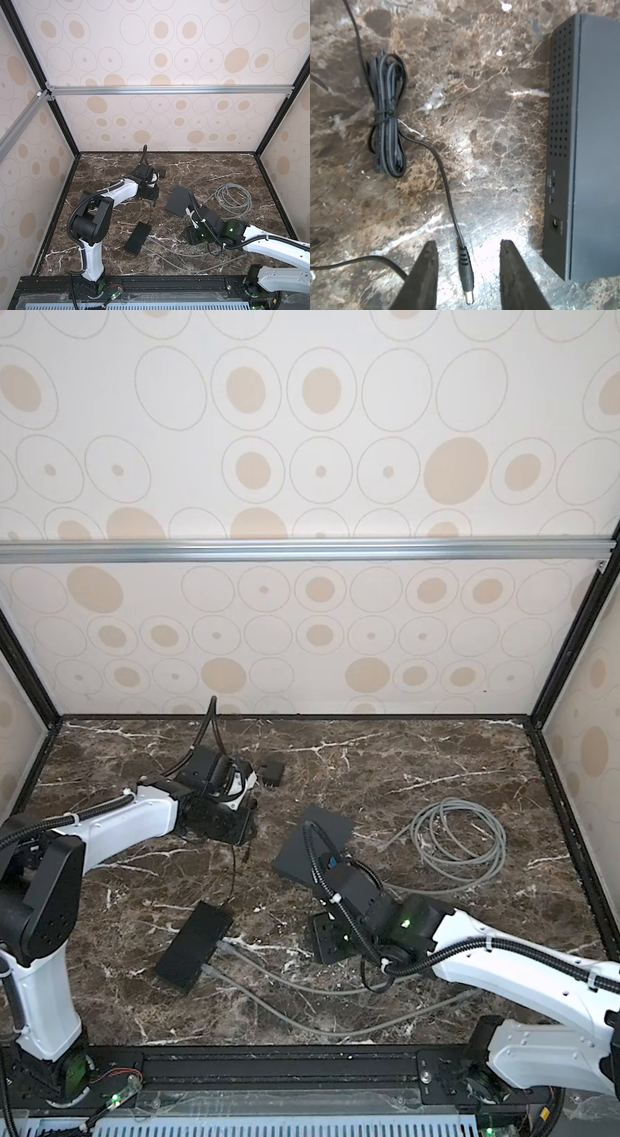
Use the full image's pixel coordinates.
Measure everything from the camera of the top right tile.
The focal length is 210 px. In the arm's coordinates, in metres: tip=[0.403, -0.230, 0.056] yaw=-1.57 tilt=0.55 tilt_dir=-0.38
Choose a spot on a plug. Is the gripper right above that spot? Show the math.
Plug: pixel (465, 269)
Spot straight below the gripper: (452, 219)
Offset right in the image ≈ 0.008 m
Offset up in the image ≈ -0.029 m
Image right, in the arm's axes = (cos(yaw), sin(yaw)) = (cos(-1.57), sin(-1.57)) = (0.001, -1.000)
Image up, in the arm's axes = (-sin(yaw), cos(yaw)) = (1.000, 0.001)
Move = offset right * image right + offset up * image up = 0.008 * (0.001, -1.000) + (-0.029) * (1.000, 0.001) = (-0.029, -0.008) m
Target = tip + move = (0.403, -0.230) + (-0.029, -0.008) = (0.374, -0.238) m
Distance to move = sqrt((-0.029)^2 + (-0.008)^2) = 0.030 m
Lined up (within 0.02 m)? 0.030 >= 0.02, so no
